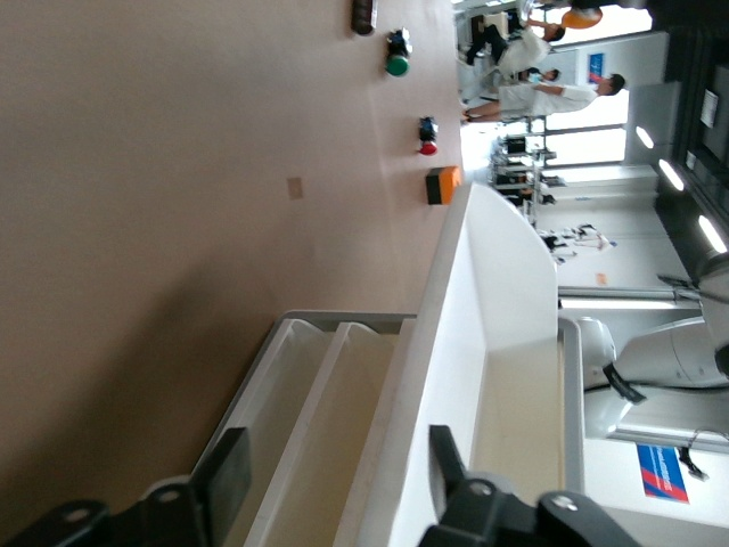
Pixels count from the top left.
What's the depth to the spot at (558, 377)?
It's about 35.2 cm away.

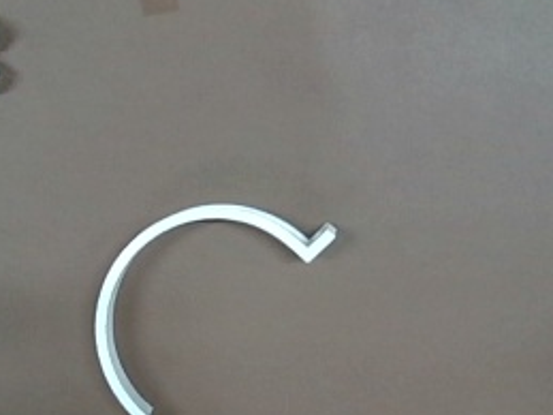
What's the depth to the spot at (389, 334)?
It's about 55.5 cm away.

